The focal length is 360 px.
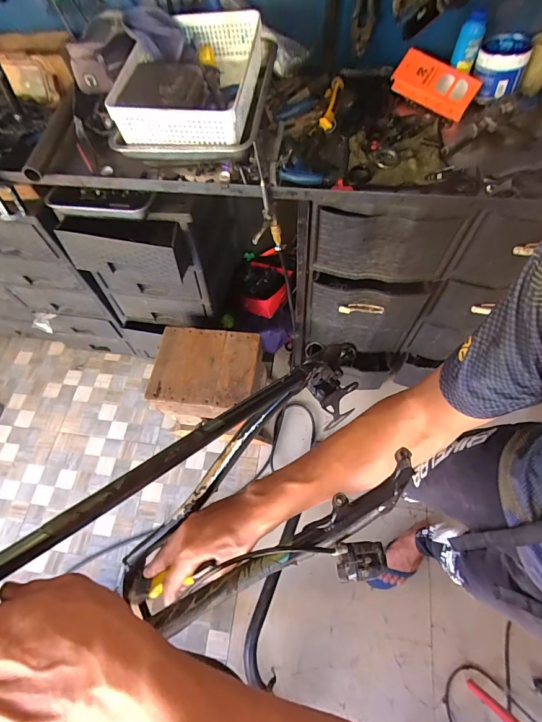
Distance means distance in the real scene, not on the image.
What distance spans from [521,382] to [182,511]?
15.39 inches

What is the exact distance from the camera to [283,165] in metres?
0.734

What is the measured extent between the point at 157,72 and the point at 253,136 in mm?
214

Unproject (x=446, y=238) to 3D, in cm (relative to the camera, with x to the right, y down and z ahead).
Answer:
(38.3, -26.8, 79.0)

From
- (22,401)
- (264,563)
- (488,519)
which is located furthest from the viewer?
(22,401)

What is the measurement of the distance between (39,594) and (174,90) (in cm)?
79.7

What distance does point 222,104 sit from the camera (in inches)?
29.04

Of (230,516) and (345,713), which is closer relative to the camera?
(230,516)

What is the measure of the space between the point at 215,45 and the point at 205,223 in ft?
1.339

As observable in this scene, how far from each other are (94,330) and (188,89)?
3.196 ft

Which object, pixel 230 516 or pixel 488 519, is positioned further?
pixel 488 519

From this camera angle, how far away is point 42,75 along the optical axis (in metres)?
0.845

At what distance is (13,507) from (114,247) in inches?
40.92

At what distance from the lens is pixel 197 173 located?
2.567ft

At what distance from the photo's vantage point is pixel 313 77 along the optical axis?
857mm

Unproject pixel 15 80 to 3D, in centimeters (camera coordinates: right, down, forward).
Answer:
(-60.6, -66.4, 85.3)

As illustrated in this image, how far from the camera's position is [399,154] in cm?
76.4

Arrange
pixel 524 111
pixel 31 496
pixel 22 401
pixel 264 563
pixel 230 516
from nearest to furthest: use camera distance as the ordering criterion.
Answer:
1. pixel 264 563
2. pixel 230 516
3. pixel 524 111
4. pixel 31 496
5. pixel 22 401

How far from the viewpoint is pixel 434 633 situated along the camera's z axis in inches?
42.35

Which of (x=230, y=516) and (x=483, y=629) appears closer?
(x=230, y=516)

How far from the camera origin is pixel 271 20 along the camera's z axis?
804 millimetres

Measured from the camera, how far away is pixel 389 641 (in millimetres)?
1054

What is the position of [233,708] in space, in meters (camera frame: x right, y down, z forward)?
(-0.020, 0.188, 0.197)
